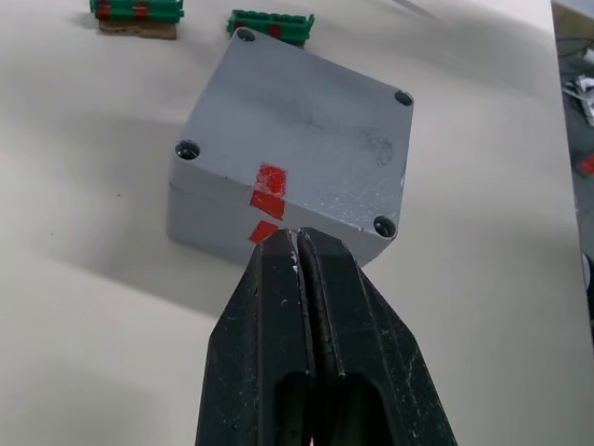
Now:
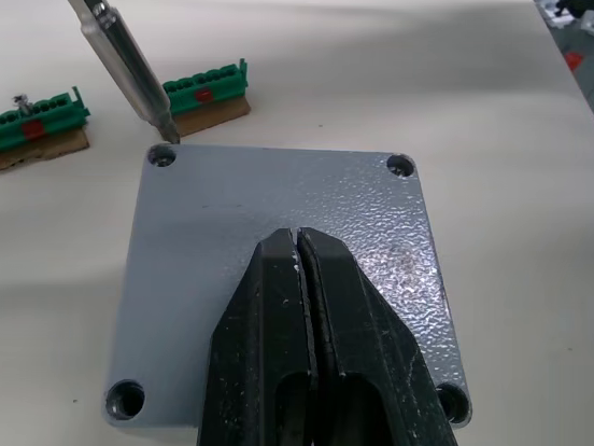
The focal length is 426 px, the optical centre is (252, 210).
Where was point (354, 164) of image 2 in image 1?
[372, 91]
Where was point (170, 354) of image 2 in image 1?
[220, 145]
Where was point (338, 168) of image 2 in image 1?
[360, 89]
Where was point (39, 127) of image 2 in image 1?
[145, 10]
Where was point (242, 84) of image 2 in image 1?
[305, 34]
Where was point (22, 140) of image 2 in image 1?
[129, 15]
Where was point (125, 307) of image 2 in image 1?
[198, 113]
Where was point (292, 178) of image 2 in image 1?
[327, 83]
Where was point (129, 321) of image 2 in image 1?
[199, 121]
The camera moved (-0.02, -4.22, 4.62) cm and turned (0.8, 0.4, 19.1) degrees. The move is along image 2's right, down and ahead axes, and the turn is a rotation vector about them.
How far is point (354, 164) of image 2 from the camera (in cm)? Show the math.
Match in image 1: (372, 91)
Lens distortion: small
Without the rotation = (372, 91) rotated by (-0.8, -0.4, -19.1) degrees = (324, 65)
Disparity in y = 65 − 164 = -99 px
Pixels from centre = 65 − 210 = -145 px
Depth = (focal length × move down − pixels from centre × move ahead) / disparity = (426 × (-4.22) − (-145) × 4.62) / (-99) = (-1797.72 − (-669.9)) / (-99) = -1127.82 / (-99) = 11.4 cm
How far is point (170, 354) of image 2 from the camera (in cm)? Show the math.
Match in image 1: (220, 145)
Lens distortion: small
Without the rotation = (220, 145) rotated by (-0.8, -0.4, -19.1) degrees = (199, 165)
Disparity in y = 165 − 354 = -189 px
Pixels from centre = 165 − 210 = -45 px
Depth = (focal length × move down − pixels from centre × move ahead) / disparity = (426 × (-4.22) − (-45) × 4.62) / (-189) = (-1797.72 − (-207.9)) / (-189) = -1589.82 / (-189) = 8.4 cm
